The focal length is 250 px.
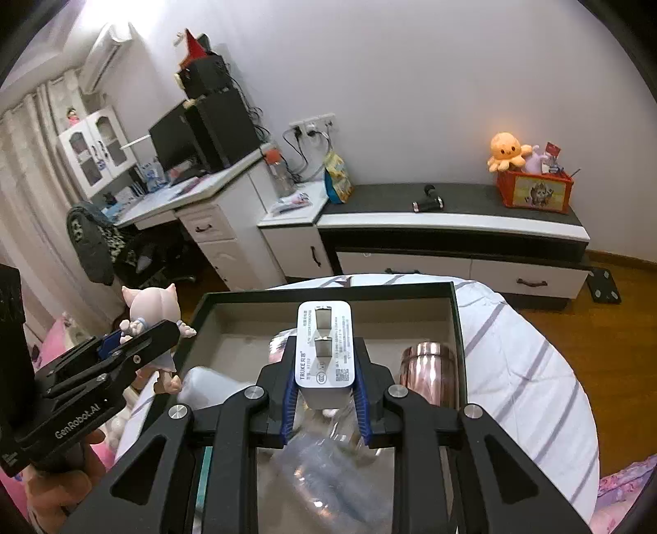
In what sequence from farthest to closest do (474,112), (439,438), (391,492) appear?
(474,112), (391,492), (439,438)

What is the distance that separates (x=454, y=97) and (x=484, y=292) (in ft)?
3.22

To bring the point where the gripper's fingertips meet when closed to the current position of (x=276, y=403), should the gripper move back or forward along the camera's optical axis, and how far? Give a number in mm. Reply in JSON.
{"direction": "back", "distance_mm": 54}

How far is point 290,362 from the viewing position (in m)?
0.10

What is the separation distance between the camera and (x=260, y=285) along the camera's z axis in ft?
4.13

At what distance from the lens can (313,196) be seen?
1.16 meters

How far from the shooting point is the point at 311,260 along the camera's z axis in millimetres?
1217

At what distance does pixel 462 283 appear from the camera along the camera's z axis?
0.27 metres

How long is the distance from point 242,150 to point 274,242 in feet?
1.62

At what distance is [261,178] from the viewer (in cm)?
114.5

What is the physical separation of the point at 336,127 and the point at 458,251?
782mm

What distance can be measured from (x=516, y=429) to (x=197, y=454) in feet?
0.73

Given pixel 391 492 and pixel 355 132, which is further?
pixel 355 132

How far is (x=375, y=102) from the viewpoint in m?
0.89

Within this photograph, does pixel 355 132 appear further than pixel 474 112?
Yes

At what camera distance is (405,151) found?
3.318 ft

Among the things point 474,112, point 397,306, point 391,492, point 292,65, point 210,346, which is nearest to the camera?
point 391,492

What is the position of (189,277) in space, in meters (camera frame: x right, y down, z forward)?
(-1.019, -0.036, 1.732)

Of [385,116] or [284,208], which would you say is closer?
[385,116]

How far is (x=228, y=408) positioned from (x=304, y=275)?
126.3cm

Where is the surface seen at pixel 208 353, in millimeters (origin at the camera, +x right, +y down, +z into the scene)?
(-142, 89, 281)

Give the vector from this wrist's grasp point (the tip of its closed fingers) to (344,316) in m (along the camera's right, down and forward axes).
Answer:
(0.008, -0.022, -0.023)

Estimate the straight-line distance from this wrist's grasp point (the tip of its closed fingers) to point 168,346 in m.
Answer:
0.10

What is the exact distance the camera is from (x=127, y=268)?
1356mm

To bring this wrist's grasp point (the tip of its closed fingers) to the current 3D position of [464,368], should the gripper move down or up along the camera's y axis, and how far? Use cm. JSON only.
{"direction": "down", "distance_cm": 2.3}

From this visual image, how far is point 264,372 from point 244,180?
1.13 metres

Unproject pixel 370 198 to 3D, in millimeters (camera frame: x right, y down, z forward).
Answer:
(213, -378, 1092)
